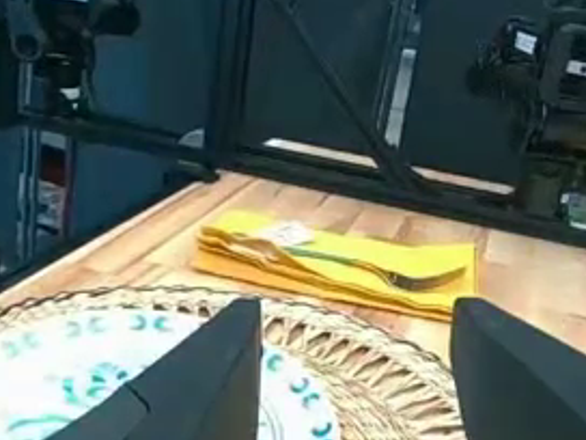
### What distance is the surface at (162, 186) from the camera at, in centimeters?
79.0

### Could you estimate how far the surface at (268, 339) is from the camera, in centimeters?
46.7

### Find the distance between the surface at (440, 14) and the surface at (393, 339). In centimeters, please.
108.3

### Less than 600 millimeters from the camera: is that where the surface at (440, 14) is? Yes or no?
no

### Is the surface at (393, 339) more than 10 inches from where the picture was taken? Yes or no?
yes

